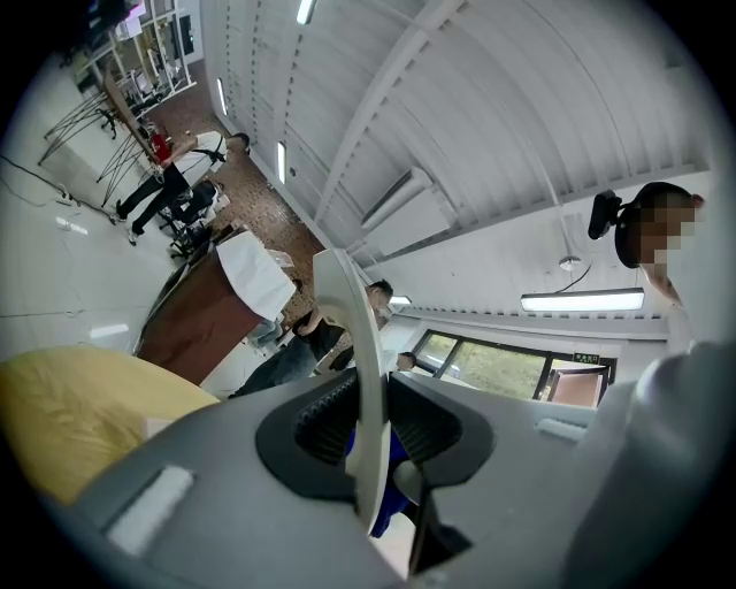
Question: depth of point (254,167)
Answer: 356 cm

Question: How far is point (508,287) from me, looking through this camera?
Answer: 199 cm

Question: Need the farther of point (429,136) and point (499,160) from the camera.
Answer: point (429,136)

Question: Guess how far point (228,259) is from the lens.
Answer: 62 cm

